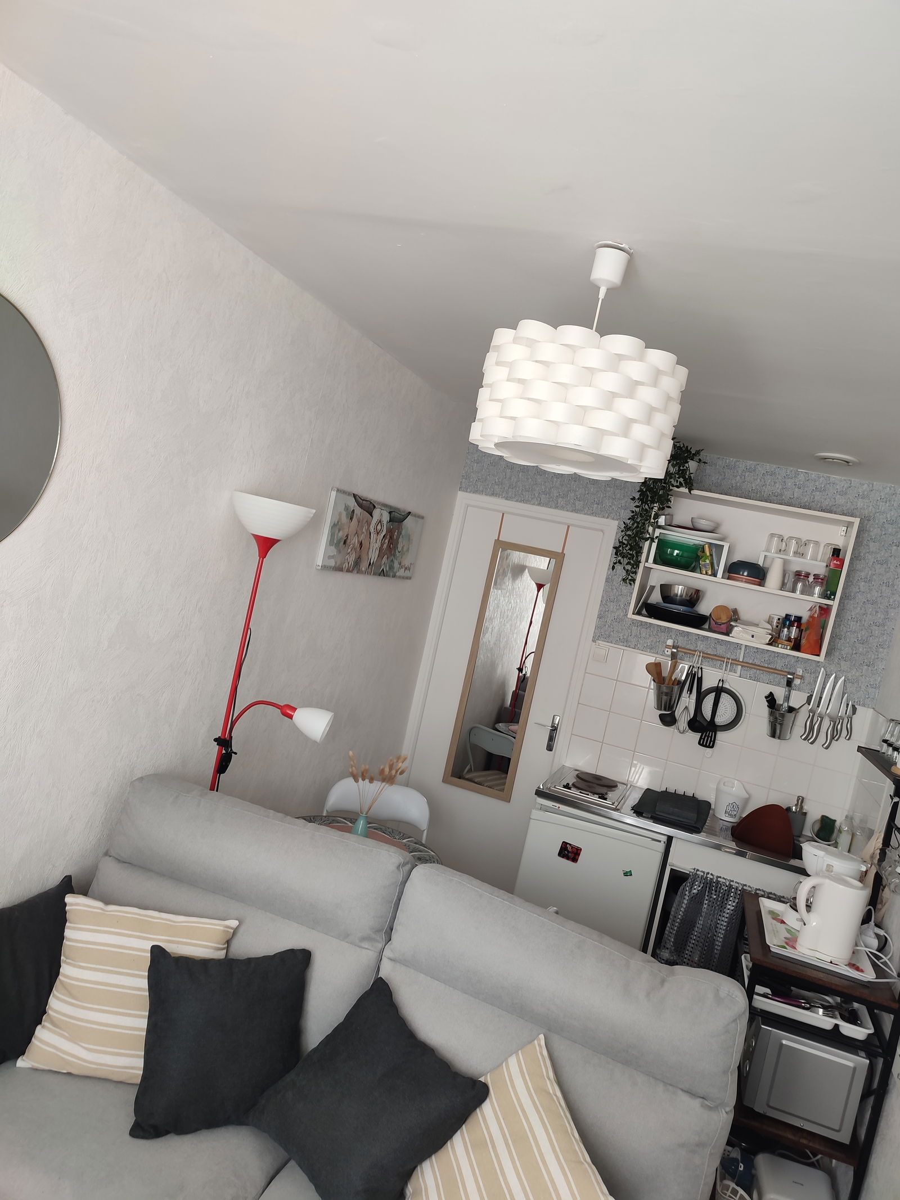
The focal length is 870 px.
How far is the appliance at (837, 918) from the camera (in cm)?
258.5
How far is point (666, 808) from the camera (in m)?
3.46
